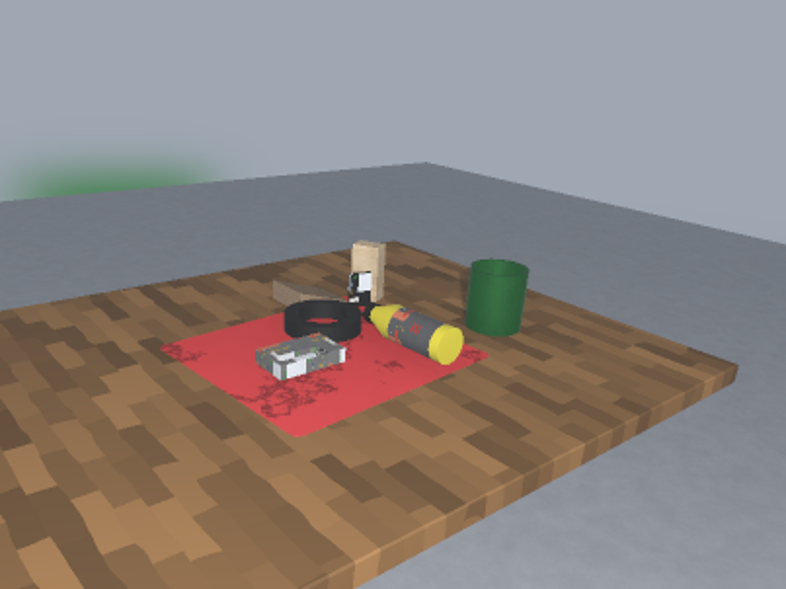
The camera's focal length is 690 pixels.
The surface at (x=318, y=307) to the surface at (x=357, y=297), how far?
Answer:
8 centimeters
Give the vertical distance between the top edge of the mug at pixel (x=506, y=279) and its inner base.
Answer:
9 centimeters
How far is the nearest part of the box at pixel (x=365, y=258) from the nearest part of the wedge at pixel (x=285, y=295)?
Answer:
1 centimeter
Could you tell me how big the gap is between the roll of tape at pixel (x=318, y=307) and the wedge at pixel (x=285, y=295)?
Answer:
1 centimeter
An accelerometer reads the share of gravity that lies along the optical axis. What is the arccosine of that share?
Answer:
70°
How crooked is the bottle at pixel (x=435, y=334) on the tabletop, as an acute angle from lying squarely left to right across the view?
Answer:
46°
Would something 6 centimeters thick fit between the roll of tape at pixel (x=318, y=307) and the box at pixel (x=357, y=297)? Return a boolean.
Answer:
False
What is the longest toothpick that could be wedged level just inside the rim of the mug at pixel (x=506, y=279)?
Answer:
8 centimeters
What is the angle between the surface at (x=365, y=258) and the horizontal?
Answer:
89°
